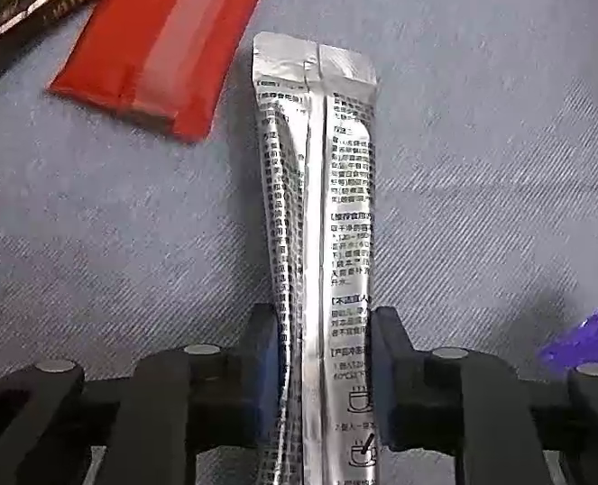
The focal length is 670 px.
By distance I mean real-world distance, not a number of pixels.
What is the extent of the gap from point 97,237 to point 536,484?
0.148 m

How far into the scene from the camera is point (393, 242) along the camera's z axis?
191 mm

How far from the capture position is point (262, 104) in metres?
0.170

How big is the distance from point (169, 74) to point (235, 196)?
0.043 m

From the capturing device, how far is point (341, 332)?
0.152m

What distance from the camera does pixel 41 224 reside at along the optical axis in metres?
0.188

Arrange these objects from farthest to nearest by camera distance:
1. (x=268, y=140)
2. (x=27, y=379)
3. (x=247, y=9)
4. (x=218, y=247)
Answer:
(x=247, y=9), (x=218, y=247), (x=268, y=140), (x=27, y=379)

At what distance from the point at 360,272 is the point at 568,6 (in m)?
0.145

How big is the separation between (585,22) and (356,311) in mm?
152

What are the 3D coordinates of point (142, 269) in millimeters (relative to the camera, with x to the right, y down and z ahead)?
(-44, 8, 185)

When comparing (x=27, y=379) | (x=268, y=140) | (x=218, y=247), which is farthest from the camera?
(x=218, y=247)

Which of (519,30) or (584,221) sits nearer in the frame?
(584,221)

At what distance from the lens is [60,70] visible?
0.659 ft

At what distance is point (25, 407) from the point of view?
8.5 centimetres

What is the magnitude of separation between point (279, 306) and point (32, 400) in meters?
0.075

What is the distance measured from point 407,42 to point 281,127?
0.073m

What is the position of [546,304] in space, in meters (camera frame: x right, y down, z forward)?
(0.072, 0.019, 0.187)

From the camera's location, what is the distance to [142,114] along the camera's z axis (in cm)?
19.6

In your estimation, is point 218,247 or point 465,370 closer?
point 465,370

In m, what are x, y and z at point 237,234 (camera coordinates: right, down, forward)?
(-0.017, -0.002, 0.189)

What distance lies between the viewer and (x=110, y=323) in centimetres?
17.9

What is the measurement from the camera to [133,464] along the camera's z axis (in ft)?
0.241

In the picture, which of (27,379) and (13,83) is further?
(13,83)
